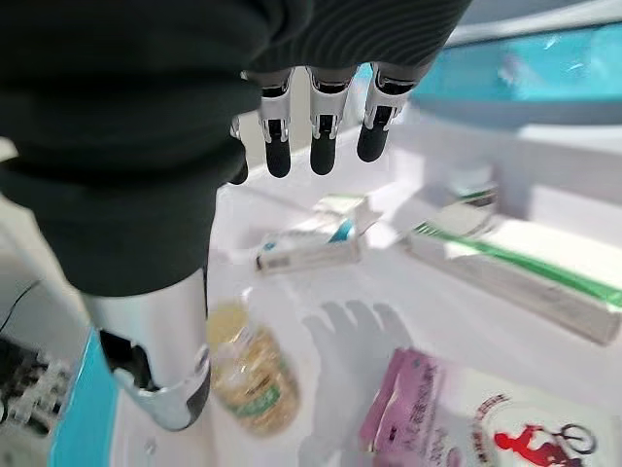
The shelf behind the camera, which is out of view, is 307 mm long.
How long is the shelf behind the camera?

The shelf behind the camera is 307 mm long.

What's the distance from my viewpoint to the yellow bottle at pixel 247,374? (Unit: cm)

~19 cm

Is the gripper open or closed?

It is open.

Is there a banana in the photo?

No, there isn't.

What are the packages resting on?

They are resting on the smooth white bottom of a bin or tray.

